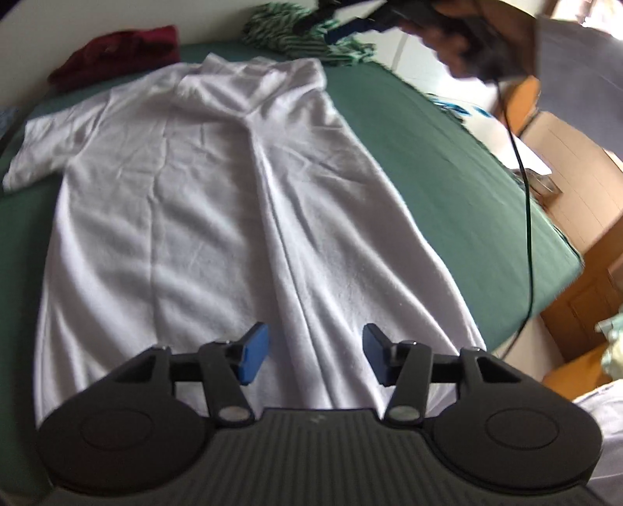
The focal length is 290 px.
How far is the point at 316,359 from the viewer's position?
0.15 meters

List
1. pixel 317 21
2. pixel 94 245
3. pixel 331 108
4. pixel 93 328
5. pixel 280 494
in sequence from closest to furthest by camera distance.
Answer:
pixel 280 494 < pixel 93 328 < pixel 94 245 < pixel 317 21 < pixel 331 108

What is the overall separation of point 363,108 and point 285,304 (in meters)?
0.34

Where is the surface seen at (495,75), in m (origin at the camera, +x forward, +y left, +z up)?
(0.175, -0.149, 0.158)

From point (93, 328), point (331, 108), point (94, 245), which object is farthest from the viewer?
point (331, 108)

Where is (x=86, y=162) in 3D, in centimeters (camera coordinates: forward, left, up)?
(20.8, 23.9, 9.9)

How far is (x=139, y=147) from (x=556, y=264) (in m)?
0.49

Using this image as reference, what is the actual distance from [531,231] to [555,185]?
2.28m

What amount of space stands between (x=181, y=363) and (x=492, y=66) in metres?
0.29

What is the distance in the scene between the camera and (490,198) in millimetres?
312

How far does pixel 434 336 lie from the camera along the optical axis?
17.3 centimetres

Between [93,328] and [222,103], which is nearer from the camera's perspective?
[93,328]

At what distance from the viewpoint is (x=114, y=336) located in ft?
0.43

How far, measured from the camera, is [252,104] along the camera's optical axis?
28.4 cm

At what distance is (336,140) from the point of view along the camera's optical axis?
0.28 meters

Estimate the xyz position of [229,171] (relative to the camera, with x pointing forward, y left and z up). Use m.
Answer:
(0.223, 0.076, 0.074)

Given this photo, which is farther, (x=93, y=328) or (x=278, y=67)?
(x=278, y=67)

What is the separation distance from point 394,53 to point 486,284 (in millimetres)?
863

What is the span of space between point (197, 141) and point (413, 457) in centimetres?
28.0

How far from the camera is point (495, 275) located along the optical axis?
234 mm

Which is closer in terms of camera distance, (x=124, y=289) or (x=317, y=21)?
(x=124, y=289)

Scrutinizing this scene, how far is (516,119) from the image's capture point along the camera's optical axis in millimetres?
1126

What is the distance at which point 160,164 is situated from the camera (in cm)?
21.6
